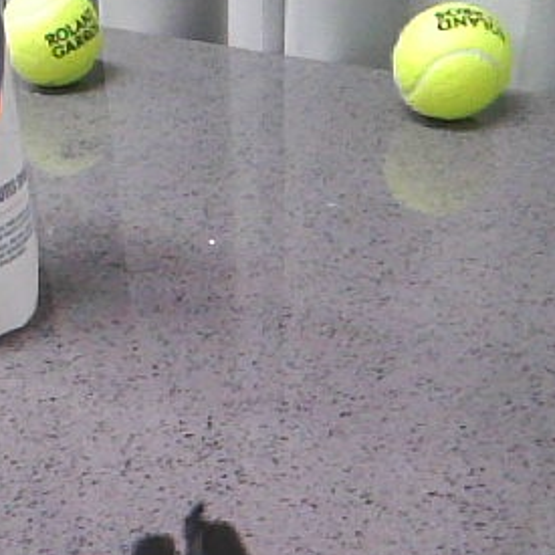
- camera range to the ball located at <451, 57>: 571mm.
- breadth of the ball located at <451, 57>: 68mm.
